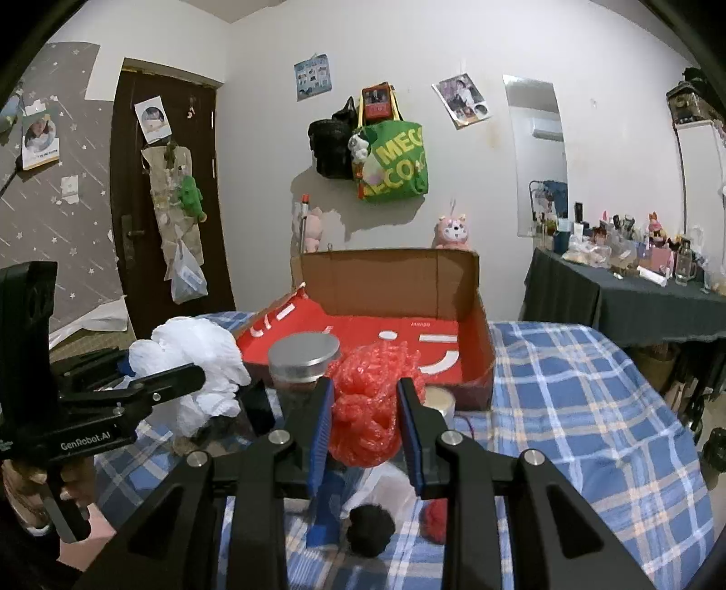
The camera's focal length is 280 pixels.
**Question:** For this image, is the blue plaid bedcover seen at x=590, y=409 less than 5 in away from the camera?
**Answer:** No

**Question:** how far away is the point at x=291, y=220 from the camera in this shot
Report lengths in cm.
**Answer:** Measured from the camera, the point at x=291, y=220 is 147.3 cm away.

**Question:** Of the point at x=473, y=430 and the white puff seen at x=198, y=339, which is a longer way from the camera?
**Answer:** Between the point at x=473, y=430 and the white puff seen at x=198, y=339, the greater distance from the camera belongs to the point at x=473, y=430.

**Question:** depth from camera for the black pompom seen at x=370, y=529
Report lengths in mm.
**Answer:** The camera is separated from the black pompom seen at x=370, y=529 by 148 mm.

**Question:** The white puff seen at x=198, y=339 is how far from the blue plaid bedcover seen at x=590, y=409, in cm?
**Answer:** Measured point to point, the blue plaid bedcover seen at x=590, y=409 and the white puff seen at x=198, y=339 are 41.2 cm apart.

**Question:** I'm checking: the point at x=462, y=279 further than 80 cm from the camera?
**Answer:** No

